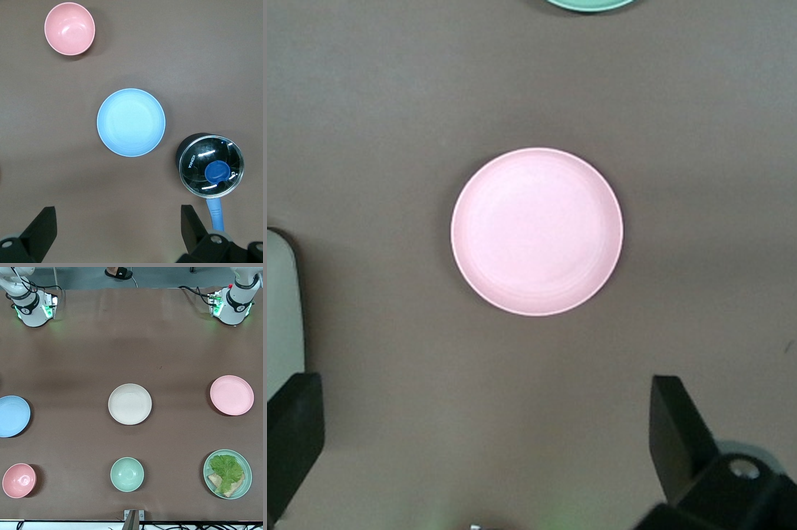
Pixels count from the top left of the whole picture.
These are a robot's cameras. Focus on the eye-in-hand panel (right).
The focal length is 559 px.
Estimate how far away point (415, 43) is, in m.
0.640
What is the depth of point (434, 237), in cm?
67.0
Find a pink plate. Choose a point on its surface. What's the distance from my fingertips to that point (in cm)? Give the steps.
Where the fingertips would meet: pixel (486, 409), depth ≈ 16.4 cm
Pink plate: pixel (536, 232), depth ≈ 66.5 cm
Ahead = object depth - fingertip depth = 66.5 - 16.4 = 50.1 cm
Right of the fingertips ≈ 2.8 cm
Down from the fingertips ≈ -2.3 cm
Straight-line distance = √(ahead² + right² + down²) = √(50.1² + 2.8² + (-2.3)²) = 50.2 cm
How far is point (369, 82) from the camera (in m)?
0.645
